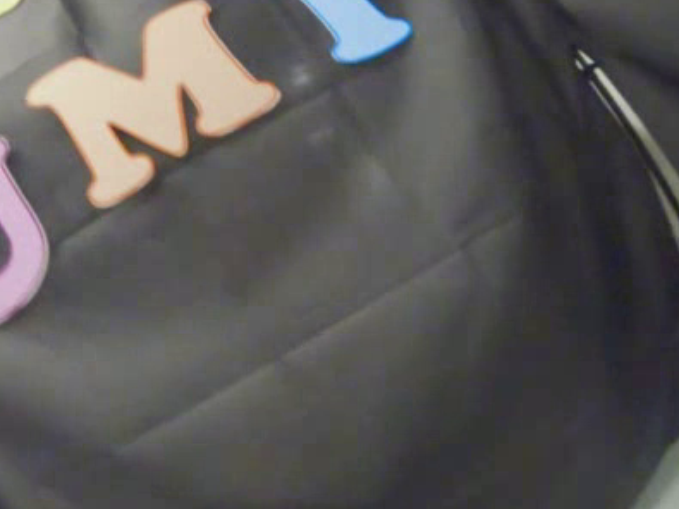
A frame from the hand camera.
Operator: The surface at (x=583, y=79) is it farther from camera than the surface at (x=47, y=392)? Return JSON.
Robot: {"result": true}
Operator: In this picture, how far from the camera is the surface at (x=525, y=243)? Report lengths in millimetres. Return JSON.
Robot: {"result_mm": 815}
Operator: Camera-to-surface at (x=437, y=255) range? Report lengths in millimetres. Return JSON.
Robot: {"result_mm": 801}
